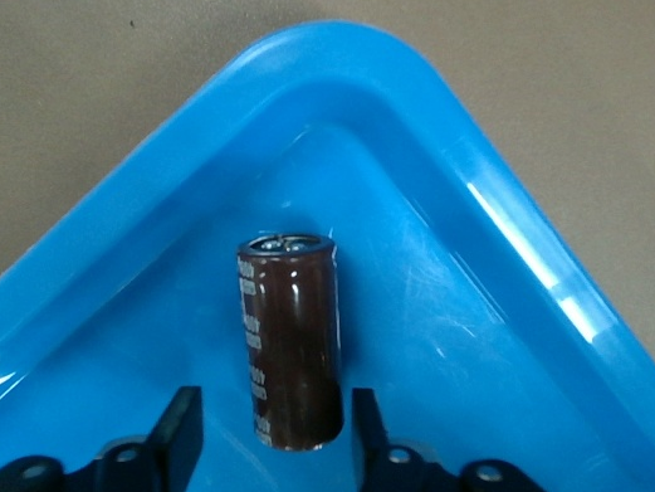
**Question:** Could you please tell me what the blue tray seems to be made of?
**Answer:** Smooth, shiny plastic

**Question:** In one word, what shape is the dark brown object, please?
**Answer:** Cylindrical

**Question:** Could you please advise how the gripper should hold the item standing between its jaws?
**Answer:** Gently, by its sides

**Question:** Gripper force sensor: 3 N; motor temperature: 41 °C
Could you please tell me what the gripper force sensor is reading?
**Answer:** 3 N

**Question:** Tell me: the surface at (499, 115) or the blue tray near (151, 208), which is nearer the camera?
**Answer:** Looks like the blue tray near (151, 208).

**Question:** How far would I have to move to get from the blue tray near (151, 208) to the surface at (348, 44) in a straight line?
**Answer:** They're about 65 millimetres apart.

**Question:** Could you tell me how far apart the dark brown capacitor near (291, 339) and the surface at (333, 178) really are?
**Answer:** Somewhere around 52 millimetres.

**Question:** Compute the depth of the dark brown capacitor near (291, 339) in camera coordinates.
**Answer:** That's 135 millimetres.

